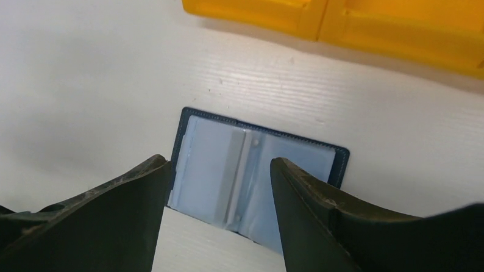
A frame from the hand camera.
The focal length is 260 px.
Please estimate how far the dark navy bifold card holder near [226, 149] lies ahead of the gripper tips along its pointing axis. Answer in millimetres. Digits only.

64

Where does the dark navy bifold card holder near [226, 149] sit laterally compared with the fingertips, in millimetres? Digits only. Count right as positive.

5

